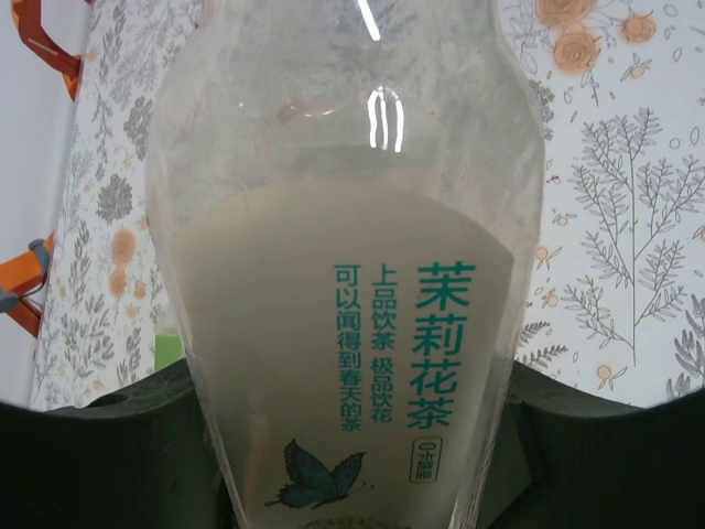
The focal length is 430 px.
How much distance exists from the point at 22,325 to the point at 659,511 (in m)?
0.702

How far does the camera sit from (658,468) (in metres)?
0.044

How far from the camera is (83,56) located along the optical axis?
0.569 metres

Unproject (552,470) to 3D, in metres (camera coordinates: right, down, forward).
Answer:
(0.030, 0.030, 0.062)

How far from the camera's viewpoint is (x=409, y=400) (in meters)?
0.065

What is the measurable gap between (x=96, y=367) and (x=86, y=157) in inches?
10.15

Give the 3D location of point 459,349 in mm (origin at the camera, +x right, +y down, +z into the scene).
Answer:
(16, 12, 61)

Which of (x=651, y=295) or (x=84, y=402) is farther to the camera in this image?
(x=84, y=402)

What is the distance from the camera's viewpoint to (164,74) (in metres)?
0.482

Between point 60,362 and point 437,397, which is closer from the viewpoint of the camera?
point 437,397

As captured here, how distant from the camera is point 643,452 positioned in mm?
46

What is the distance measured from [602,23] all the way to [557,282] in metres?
0.185

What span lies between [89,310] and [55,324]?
6.7cm

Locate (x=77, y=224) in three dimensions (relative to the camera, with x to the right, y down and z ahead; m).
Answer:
(-0.336, -0.051, 0.530)

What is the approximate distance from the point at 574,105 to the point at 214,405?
325 millimetres

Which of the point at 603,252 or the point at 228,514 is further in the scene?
the point at 603,252

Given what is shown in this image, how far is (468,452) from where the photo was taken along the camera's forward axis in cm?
7.3

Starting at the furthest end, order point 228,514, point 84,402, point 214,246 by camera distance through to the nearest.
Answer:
point 84,402, point 228,514, point 214,246

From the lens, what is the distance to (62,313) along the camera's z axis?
20.91 inches

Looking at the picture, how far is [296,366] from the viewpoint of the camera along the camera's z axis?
6.4 centimetres

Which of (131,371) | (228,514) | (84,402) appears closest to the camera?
(228,514)

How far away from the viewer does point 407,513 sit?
77 millimetres

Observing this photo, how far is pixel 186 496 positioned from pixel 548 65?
13.79 inches
